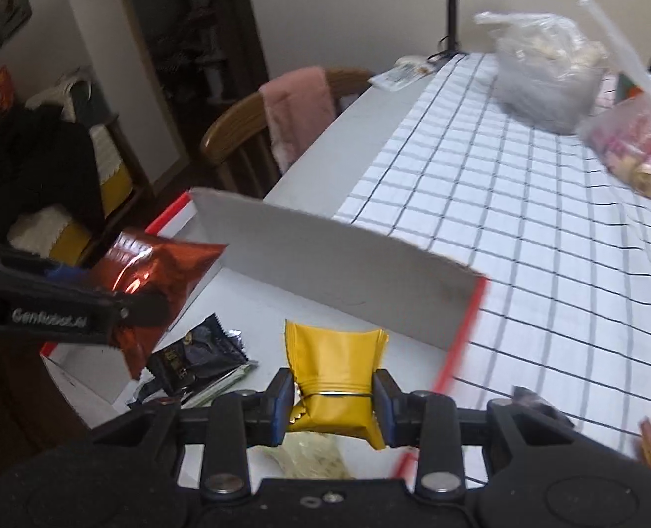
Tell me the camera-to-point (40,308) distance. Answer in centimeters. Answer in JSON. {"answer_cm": 11.0}
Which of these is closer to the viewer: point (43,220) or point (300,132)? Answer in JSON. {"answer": "point (300,132)"}
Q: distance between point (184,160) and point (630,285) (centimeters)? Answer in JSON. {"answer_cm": 224.0}
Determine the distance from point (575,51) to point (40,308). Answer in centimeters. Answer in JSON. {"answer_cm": 71.1}
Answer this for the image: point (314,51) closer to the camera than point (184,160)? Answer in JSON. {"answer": true}
